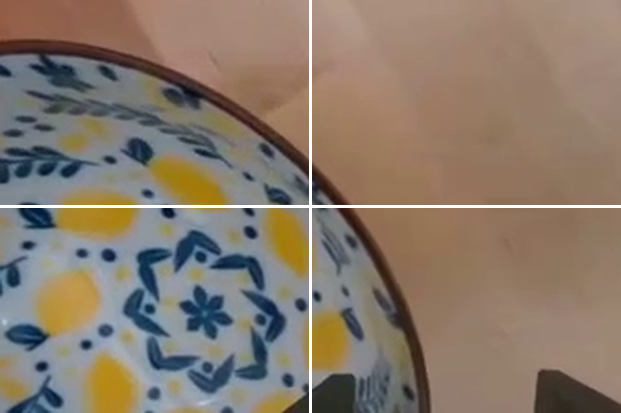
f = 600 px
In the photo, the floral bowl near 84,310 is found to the left of the gripper.
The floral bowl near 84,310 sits 14.1 centimeters from the camera.
